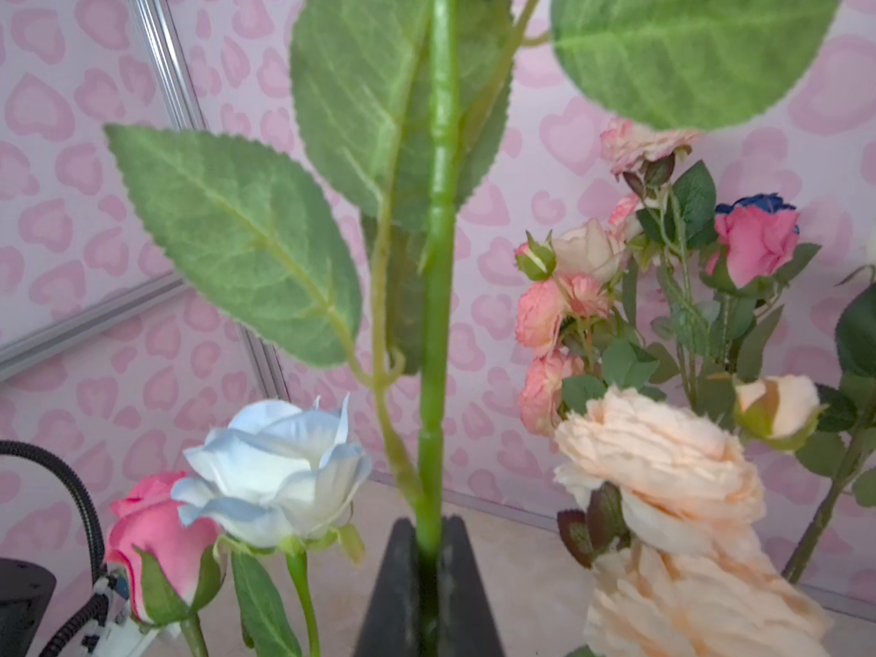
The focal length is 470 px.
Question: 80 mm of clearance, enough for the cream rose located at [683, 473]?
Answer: yes

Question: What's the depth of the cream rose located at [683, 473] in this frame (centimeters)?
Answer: 16.5

